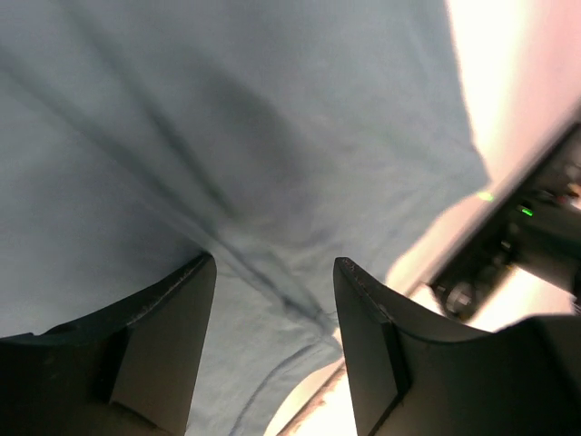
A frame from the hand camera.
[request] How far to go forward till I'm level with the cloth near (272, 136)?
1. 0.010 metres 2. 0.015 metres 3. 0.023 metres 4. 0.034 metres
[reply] 4
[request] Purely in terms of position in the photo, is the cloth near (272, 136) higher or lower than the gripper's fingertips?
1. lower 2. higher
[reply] 2
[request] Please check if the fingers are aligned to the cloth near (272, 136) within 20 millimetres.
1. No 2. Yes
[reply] 1
